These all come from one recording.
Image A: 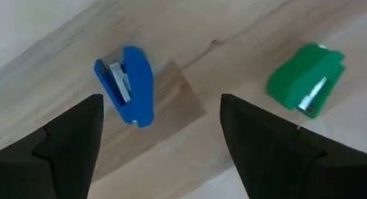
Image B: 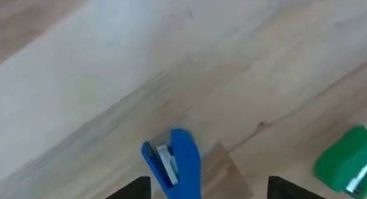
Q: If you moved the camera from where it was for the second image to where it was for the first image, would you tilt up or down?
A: Down
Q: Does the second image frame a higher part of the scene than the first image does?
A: Yes
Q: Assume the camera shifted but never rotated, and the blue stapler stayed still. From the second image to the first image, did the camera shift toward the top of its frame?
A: No
